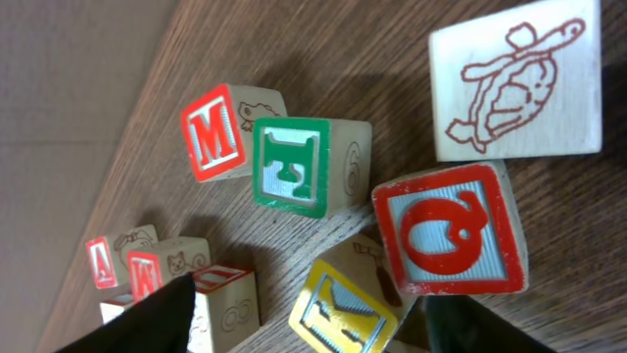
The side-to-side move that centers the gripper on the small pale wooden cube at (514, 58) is 42 mm right.
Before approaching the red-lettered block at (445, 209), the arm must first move 32 mm right and 32 mm up.
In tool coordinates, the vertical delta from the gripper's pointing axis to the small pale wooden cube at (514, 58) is 66 mm up.
